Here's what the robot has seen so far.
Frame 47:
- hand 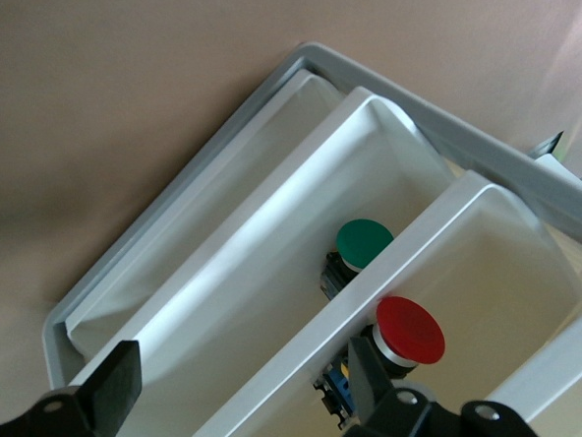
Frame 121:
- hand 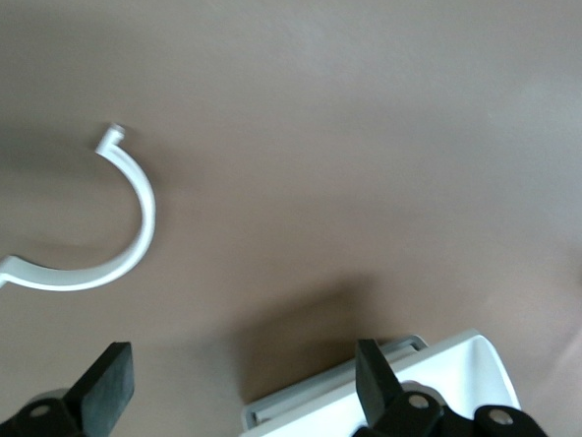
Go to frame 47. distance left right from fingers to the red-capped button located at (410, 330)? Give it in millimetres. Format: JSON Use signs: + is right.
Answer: {"right_mm": 82}
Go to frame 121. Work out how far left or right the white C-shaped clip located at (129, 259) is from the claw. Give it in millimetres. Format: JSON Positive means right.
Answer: {"right_mm": -132}
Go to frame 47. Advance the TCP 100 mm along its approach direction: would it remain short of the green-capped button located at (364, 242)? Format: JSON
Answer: {"answer": false}
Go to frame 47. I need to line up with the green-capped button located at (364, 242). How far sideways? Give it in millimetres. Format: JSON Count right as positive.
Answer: {"right_mm": 70}
